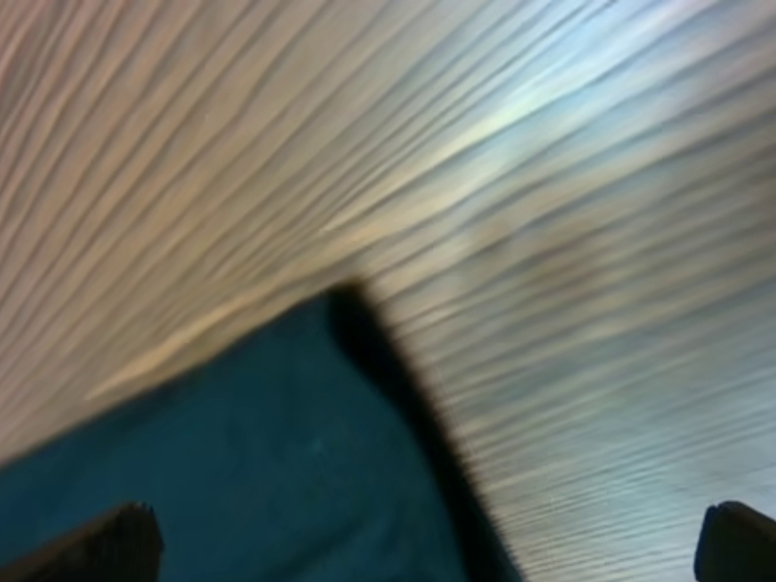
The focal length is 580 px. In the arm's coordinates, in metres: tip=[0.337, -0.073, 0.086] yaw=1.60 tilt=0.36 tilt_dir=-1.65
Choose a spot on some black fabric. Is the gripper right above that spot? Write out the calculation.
Black fabric: at (273, 456)
Where the gripper would land: (537, 324)
Offset right in the image ≈ -0.105 m
Offset up in the image ≈ -0.076 m
Image right, in the arm's axes = (cos(yaw), sin(yaw)) = (cos(1.60), sin(1.60)) = (-0.029, 1.000)
Image up, in the arm's axes = (-sin(yaw), cos(yaw)) = (-1.000, -0.029)
Move = offset right × image right + offset up × image up = -0.105 × (-0.029, 1.000) + (-0.076) × (-1.000, -0.029) = (0.079, -0.103) m
Goal = tip + move = (0.337, -0.073) + (0.079, -0.103) = (0.416, -0.176) m
Length of the move = √(0.079² + (-0.103)²) = 0.130 m
Lined up (within 0.02 m)? 0.130 ≥ 0.02, so no
